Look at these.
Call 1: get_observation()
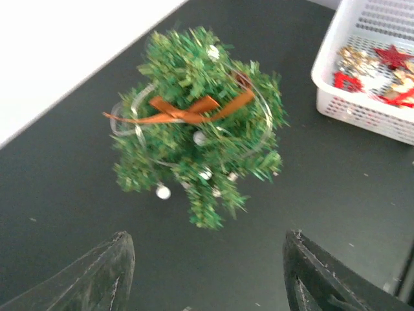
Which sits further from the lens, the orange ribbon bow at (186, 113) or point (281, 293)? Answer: point (281, 293)
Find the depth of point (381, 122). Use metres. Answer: 0.439
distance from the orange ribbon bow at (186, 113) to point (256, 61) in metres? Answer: 0.419
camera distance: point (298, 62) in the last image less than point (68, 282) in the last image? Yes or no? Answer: no
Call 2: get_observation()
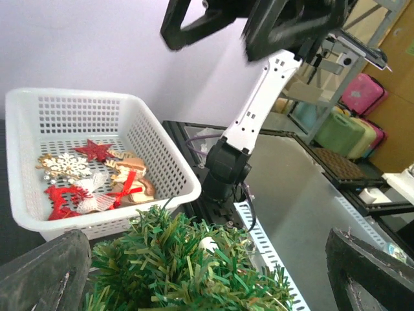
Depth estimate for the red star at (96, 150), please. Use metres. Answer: 0.555
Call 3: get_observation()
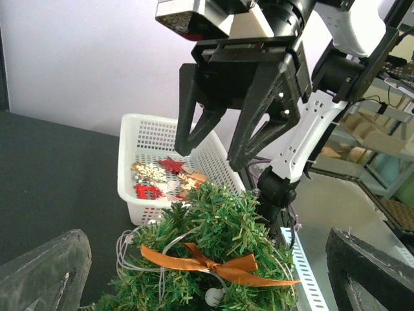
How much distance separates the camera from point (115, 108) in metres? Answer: 0.797
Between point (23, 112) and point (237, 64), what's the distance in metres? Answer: 0.839
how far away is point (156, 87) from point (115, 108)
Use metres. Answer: 0.152
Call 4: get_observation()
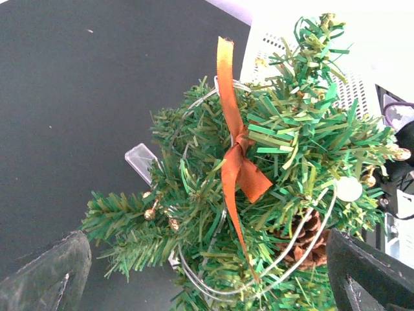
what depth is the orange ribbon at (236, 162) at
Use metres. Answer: 0.132
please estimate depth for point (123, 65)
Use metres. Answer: 0.460
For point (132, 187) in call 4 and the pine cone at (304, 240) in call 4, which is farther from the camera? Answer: point (132, 187) in call 4
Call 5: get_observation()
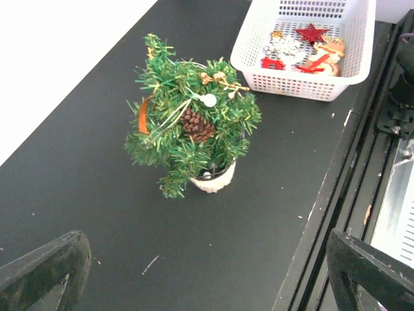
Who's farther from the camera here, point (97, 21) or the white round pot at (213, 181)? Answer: point (97, 21)
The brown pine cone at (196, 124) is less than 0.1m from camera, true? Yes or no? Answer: no
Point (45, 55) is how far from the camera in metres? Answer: 0.630
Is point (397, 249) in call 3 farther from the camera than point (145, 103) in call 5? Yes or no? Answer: yes
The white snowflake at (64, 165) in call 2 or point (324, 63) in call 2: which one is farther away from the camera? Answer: point (324, 63) in call 2
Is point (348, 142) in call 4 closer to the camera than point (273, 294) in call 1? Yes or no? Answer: yes
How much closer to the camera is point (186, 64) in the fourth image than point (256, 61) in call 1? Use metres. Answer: 0.077
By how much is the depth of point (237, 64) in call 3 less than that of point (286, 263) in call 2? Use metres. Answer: 0.305
